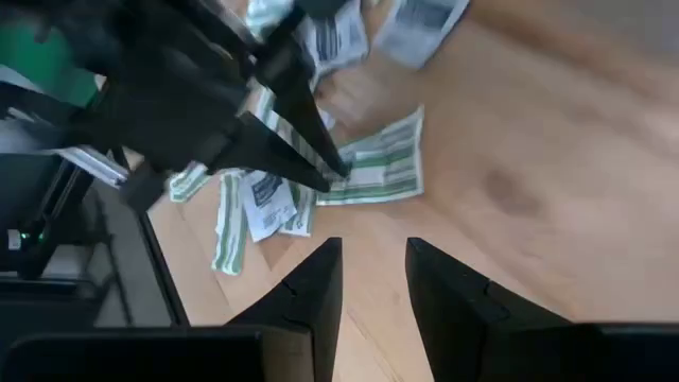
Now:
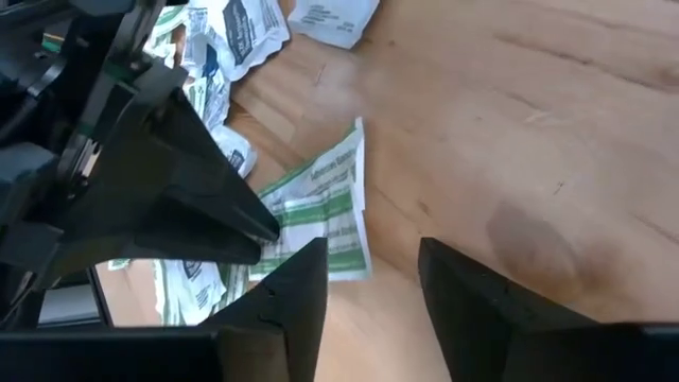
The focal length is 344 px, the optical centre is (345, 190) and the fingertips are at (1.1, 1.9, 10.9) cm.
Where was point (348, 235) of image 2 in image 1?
[404, 172]
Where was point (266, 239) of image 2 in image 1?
[335, 178]
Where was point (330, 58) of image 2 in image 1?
[398, 70]
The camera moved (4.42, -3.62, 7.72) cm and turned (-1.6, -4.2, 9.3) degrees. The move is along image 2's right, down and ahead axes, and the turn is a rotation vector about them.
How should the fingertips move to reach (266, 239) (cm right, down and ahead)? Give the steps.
Match in image 1: (335, 178)
Lens distortion: small
With the camera's turn undone = (335, 178) rotated by (1.6, 4.2, -9.3) degrees = (358, 168)
Shift in x = 358 - 266 = 92 px
Pixels from centre = 358 - 345 = 13 px
Depth = (focal length * move right - pixels from centre * move ahead) / shift = (344 * 4.42 - 13 * 7.72) / 92 = (1520.48 - 100.36) / 92 = 1420.12 / 92 = 15.4 cm
Right of the camera = (x - centre x) * depth / focal length = (266 - 345) * 15.4 / 344 = -3.5 cm
Down from the camera = (y - centre y) * depth / focal length = (239 - 190) * 15.4 / 344 = 2.2 cm
Offset = (right, down, depth) - fingertips = (-3.5, 2.2, 15.4) - (1.1, 1.9, 10.9) = (-4.6, 0.3, 4.5) cm
Between the fingers? no
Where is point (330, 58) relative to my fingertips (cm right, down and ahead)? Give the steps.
Match in image 1: (398, 70)
Lens distortion: small
With the camera's turn undone = (398, 70) rotated by (1.6, 4.2, -9.3) degrees = (403, 48)
Shift in x = 403 - 330 = 73 px
Pixels from centre = 403 - 345 = 58 px
Depth = (focal length * move right - pixels from centre * move ahead) / shift = (344 * 4.42 - 58 * 7.72) / 73 = (1520.48 - 447.76) / 73 = 1072.72 / 73 = 14.7 cm
Right of the camera = (x - centre x) * depth / focal length = (330 - 345) * 14.7 / 344 = -0.6 cm
Down from the camera = (y - centre y) * depth / focal length = (58 - 190) * 14.7 / 344 = -5.6 cm
Offset = (right, down, depth) - fingertips = (-0.6, -5.6, 14.7) - (1.1, 1.9, 10.9) = (-1.7, -7.5, 3.8) cm
Between the fingers? no
